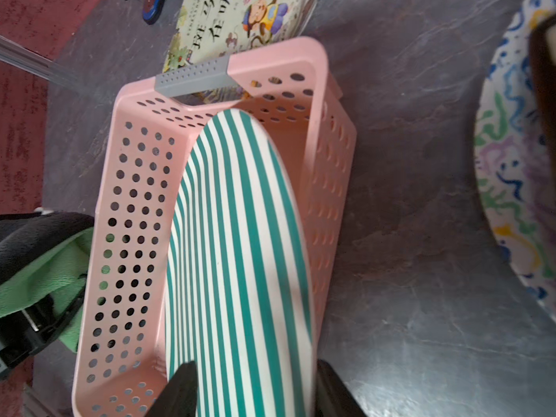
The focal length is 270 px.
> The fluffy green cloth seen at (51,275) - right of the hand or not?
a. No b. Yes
a
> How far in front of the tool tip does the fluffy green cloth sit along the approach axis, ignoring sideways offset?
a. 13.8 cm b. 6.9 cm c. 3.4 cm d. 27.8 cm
a
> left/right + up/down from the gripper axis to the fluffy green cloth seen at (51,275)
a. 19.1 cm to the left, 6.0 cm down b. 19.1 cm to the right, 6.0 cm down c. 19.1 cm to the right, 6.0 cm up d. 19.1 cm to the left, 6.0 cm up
a
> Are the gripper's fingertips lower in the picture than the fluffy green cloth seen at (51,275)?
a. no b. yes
b
